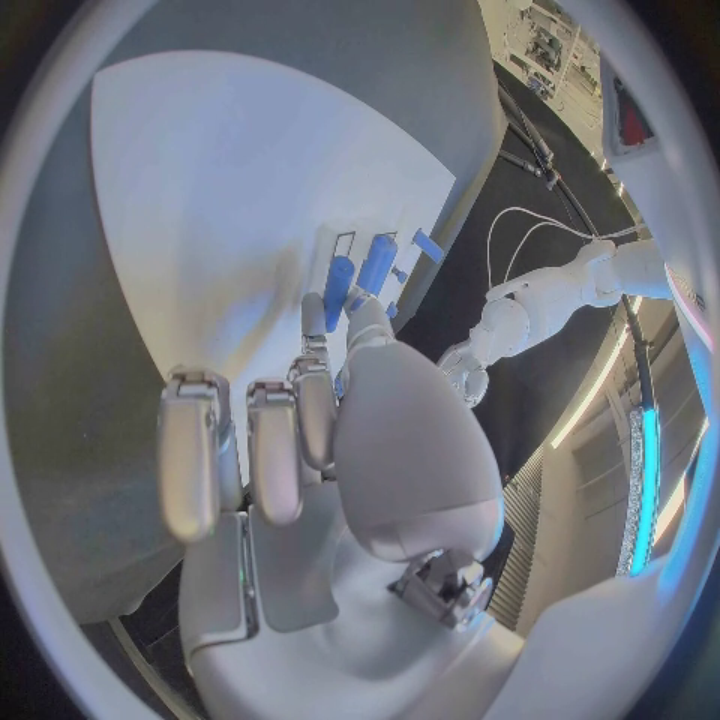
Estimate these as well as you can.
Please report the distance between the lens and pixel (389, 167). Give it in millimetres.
~129 millimetres

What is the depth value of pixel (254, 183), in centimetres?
~6.8 centimetres

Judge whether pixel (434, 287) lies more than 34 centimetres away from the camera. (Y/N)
Y

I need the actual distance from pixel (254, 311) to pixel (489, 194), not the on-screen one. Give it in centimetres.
~76.0 centimetres

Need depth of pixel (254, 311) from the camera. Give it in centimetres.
~11.3 centimetres

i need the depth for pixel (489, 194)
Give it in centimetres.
~49.4 centimetres

